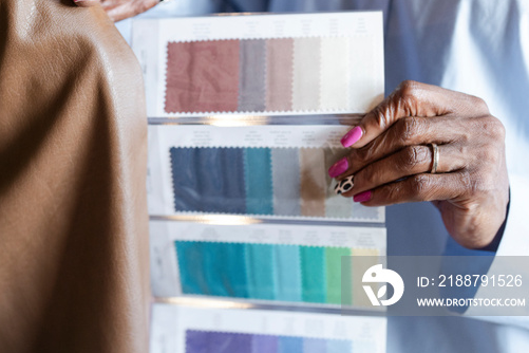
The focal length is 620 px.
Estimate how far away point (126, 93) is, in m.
0.340
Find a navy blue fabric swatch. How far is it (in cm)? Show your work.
Pixel: (209, 180)
Edges: (172, 167), (245, 192)
Size in pixels = √((245 - 172)² + (192 - 167)²) = 77 px
Actual size ≈ 4.9 cm
Depth = focal length × actual size / size in pixels = 620 × 4.9 / 77 = 39.5 cm
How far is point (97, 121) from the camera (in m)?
0.336
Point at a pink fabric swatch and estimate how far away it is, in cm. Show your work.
Pixel: (203, 76)
Edges: (165, 104), (239, 50)
Size in pixels = √((239 - 165)² + (104 - 50)²) = 92 px
Actual size ≈ 5.7 cm
Depth = focal length × actual size / size in pixels = 620 × 5.7 / 92 = 38.4 cm
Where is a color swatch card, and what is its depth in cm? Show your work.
Pixel: (261, 64)
Edges: (143, 67), (381, 62)
Size in pixels = √((381 - 143)² + (67 - 62)²) = 238 px
Actual size ≈ 14.7 cm
Depth = focal length × actual size / size in pixels = 620 × 14.7 / 238 = 38.3 cm
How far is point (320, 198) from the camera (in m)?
0.389
